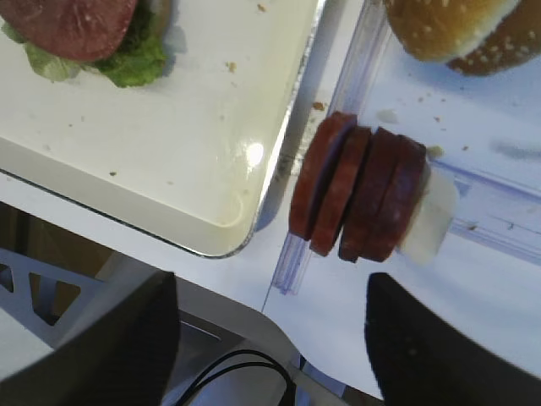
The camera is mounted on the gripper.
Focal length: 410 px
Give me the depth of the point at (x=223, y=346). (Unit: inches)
19.4 inches.
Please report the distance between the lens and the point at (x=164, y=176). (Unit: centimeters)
26.2 centimeters.
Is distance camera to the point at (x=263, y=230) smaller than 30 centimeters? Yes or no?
Yes.
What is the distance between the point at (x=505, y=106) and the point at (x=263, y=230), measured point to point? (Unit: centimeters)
14.7 centimeters.
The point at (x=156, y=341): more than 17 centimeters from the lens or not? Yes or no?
No.
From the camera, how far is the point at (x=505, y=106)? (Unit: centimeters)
20.5 centimeters.
